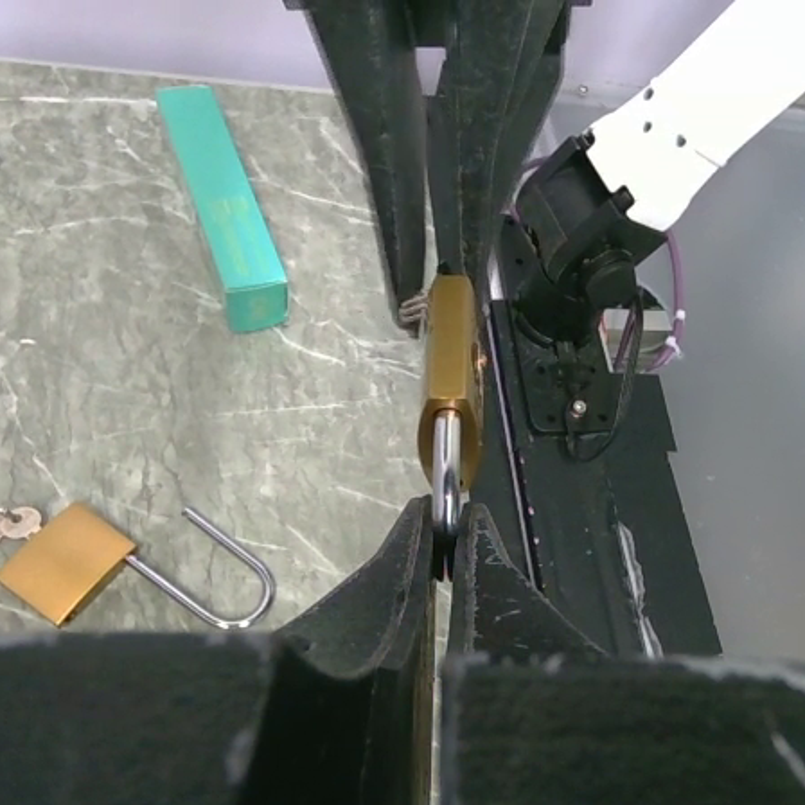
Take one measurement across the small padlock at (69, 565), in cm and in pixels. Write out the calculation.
Actual size: about 4.8 cm
Edges: (36, 532), (97, 593)
Apparent size = sqrt((97 - 36)^2 + (593 - 532)^2) = 86 px
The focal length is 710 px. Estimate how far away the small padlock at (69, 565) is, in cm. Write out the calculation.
Distance from the camera = focal length * actual size / apparent size = 710 * 4.8 / 86 = 39.6 cm
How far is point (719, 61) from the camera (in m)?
0.366
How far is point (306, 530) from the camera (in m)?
0.436
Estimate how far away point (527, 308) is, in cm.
51.6
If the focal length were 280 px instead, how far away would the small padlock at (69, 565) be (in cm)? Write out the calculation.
Distance from the camera = focal length * actual size / apparent size = 280 * 4.8 / 86 = 15.6 cm
